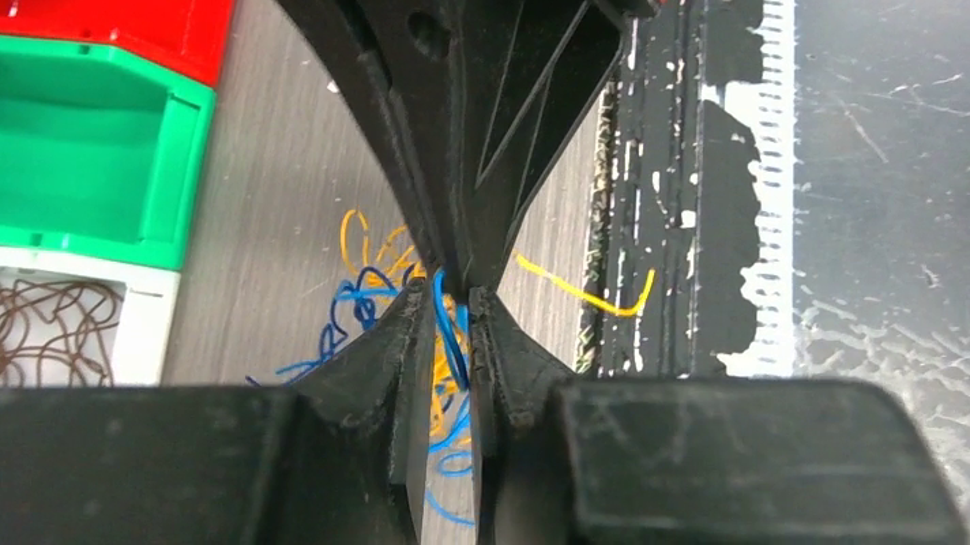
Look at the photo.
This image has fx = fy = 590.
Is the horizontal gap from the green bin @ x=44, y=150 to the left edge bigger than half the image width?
No
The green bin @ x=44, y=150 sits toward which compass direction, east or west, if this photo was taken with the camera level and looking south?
East
